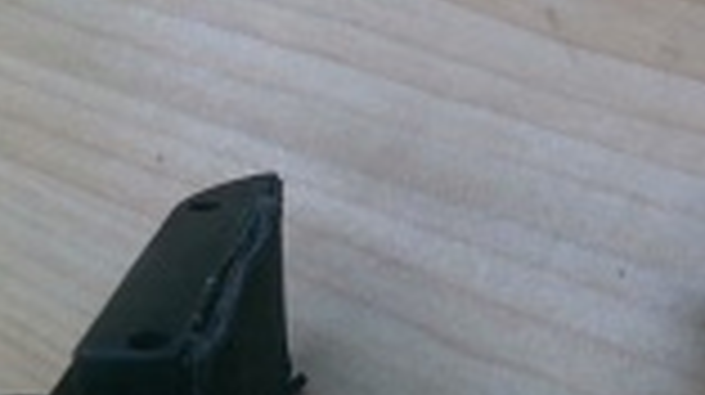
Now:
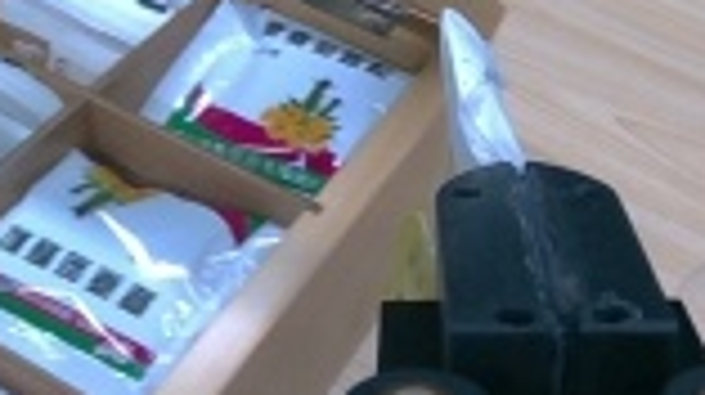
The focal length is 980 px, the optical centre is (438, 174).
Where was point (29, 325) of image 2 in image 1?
out of view
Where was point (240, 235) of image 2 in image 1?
out of view
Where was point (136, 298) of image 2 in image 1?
out of view
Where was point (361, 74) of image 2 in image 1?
out of view
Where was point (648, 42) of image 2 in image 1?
out of view
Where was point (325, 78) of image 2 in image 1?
out of view
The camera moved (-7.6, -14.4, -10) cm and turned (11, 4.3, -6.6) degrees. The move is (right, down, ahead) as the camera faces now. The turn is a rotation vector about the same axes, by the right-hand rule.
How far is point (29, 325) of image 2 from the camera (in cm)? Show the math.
Match in image 1: out of view, so can't triangulate
Depth ≈ 22.1 cm
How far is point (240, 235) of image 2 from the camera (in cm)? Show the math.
Match in image 1: out of view, so can't triangulate
Depth ≈ 24.2 cm
